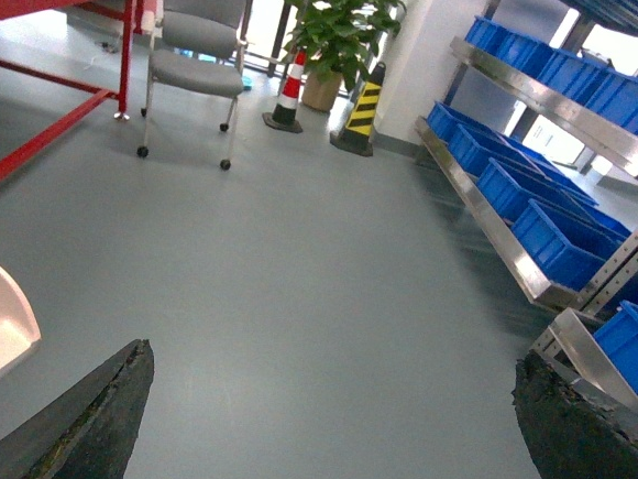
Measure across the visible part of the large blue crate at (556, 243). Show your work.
Real size ≈ 39.5 cm
Endpoints: (517, 220), (599, 269)
Apparent size = √((599 − 517)² + (269 − 220)²) = 96 px
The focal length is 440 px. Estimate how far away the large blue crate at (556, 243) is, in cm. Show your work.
Distance from the camera = focal length × real size / apparent size = 440 × 39.5 / 96 = 181.0 cm
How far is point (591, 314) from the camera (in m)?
1.585
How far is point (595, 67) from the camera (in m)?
1.727
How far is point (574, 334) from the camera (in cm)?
152.0
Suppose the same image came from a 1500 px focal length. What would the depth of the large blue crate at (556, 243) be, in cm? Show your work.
Distance from the camera = focal length × real size / apparent size = 1500 × 39.5 / 96 = 617.2 cm
